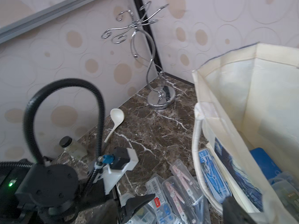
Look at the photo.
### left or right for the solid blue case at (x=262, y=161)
right

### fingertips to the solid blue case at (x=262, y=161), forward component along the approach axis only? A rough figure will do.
258 mm

